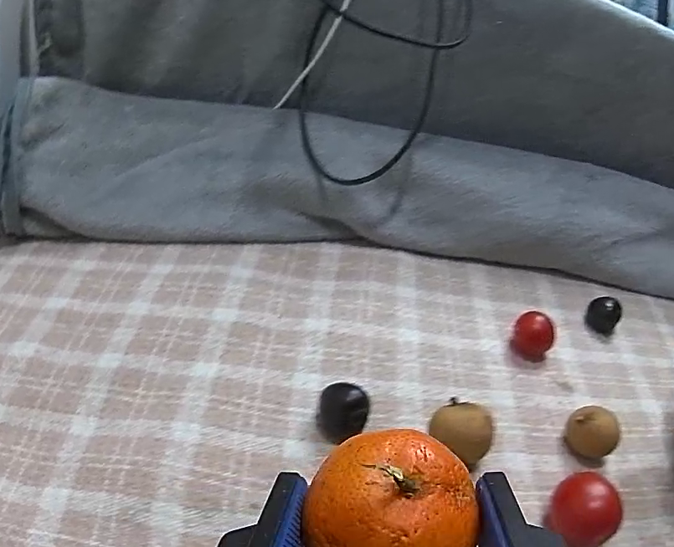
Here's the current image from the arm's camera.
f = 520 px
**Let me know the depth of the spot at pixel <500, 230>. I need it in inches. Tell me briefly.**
12.9 inches or so.

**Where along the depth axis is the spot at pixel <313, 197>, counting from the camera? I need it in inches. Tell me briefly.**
Estimated at 12.8 inches.

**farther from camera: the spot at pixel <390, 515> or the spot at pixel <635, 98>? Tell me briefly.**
The spot at pixel <635, 98>, it's more distant.

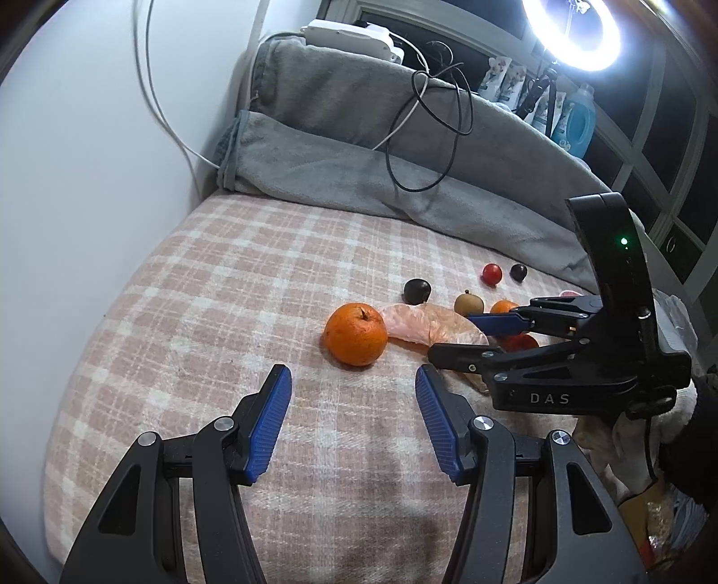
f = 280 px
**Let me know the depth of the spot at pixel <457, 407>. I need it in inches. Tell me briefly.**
3.4 inches or so.

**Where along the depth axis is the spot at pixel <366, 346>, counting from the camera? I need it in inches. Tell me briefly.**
Estimated at 6.4 inches.

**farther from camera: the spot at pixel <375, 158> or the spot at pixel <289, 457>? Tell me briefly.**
The spot at pixel <375, 158>, it's more distant.

